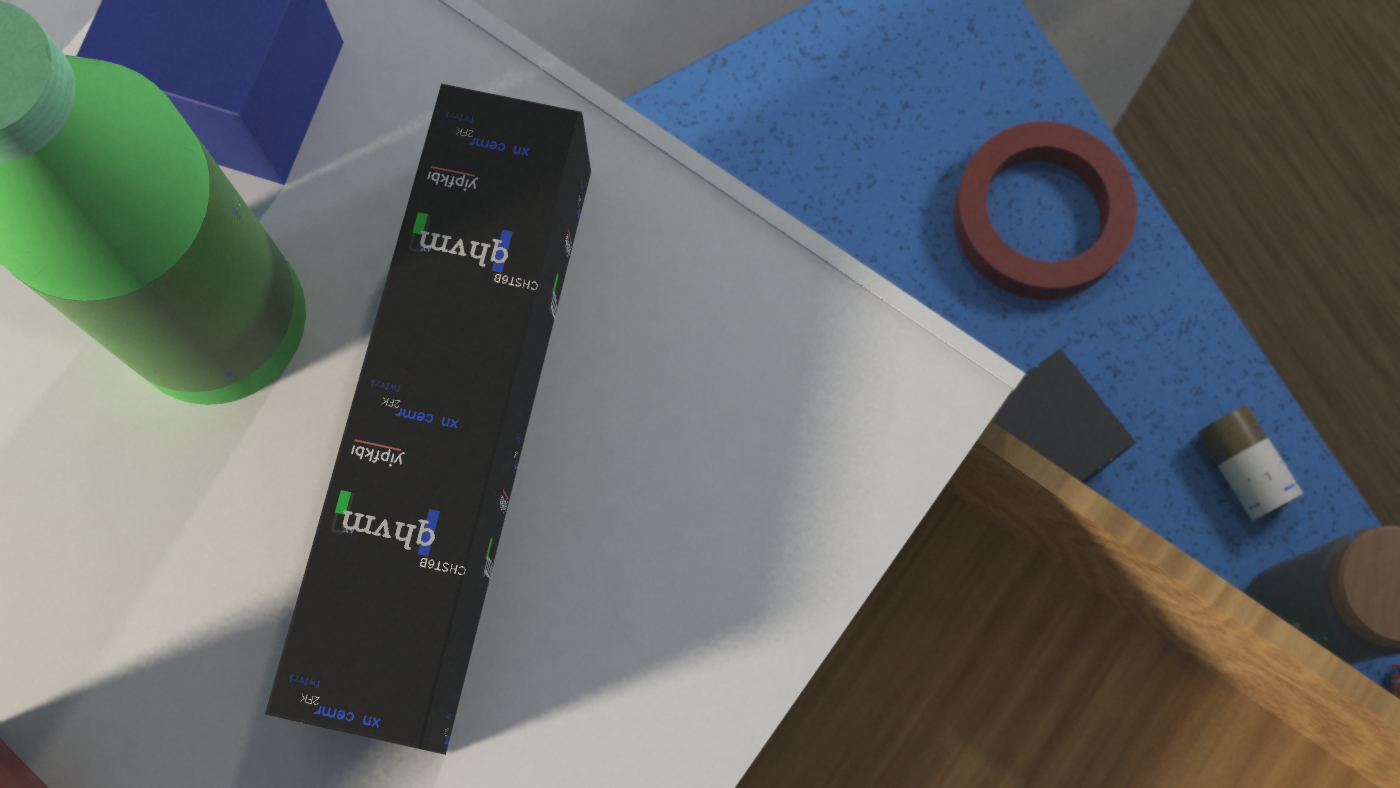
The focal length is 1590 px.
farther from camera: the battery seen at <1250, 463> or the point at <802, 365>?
the battery seen at <1250, 463>
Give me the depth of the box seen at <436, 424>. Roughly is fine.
422 millimetres
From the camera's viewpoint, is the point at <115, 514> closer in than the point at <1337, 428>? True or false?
true
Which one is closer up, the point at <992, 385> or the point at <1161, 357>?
the point at <992, 385>
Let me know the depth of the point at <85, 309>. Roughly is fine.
380 millimetres
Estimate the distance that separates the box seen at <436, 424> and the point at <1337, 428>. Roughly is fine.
1467 millimetres
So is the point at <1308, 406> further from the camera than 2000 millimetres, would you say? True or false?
false
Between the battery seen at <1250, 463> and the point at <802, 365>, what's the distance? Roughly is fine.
541 millimetres
